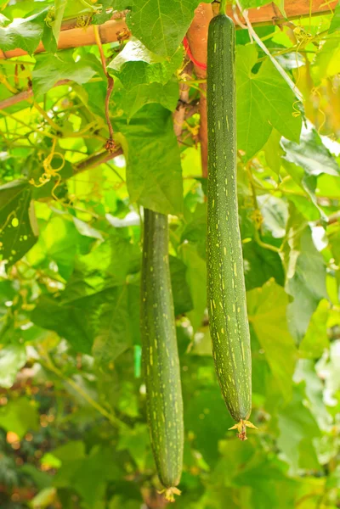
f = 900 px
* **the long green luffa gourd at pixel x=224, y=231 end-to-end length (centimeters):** 44.3
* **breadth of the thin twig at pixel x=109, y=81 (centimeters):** 0.7
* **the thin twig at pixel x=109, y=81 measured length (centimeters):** 13.6
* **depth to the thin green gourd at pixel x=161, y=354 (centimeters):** 114.0
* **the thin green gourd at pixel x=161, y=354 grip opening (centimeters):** 4.2
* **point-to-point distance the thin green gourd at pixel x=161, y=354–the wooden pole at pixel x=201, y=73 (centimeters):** 35.4
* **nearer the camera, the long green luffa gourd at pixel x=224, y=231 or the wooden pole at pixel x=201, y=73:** long green luffa gourd
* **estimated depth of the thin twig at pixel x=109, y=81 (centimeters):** 98.1
